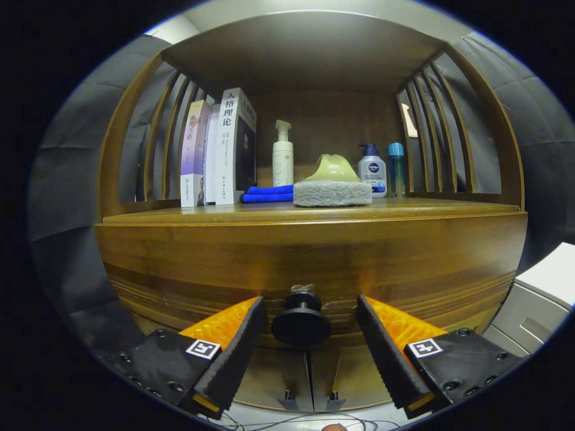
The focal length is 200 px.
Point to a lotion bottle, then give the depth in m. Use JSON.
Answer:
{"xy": [372, 170], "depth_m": 0.375}

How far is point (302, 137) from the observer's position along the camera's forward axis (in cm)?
47.1

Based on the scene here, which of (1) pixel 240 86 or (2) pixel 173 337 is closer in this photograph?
(2) pixel 173 337

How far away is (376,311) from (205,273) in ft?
0.45

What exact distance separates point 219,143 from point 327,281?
30.8cm

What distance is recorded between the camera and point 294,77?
1.260ft

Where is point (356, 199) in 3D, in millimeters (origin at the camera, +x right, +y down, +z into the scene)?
(57, -16, 156)

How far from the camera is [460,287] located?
12.2 cm

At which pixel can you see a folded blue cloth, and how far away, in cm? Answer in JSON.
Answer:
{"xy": [270, 197], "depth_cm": 32.3}

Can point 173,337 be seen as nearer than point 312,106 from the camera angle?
Yes

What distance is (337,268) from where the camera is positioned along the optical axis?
0.449 ft

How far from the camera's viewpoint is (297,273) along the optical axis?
0.463 feet

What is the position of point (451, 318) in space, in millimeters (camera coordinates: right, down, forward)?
(169, 126, 123)

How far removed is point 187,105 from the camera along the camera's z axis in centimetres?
33.5

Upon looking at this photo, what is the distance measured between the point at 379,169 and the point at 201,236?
1.212 ft

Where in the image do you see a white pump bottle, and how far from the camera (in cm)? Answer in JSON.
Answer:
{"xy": [283, 155], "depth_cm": 37.9}

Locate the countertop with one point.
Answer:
[405, 209]

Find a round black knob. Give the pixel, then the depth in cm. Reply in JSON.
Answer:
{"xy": [301, 323], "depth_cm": 11.2}

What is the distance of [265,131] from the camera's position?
478 millimetres

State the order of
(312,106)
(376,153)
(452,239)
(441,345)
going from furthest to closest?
(312,106) → (376,153) → (452,239) → (441,345)

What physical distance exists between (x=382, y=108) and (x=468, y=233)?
49.4 cm

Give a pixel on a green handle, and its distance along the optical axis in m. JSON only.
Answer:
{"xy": [335, 170], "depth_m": 0.168}

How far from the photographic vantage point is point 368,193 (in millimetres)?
162
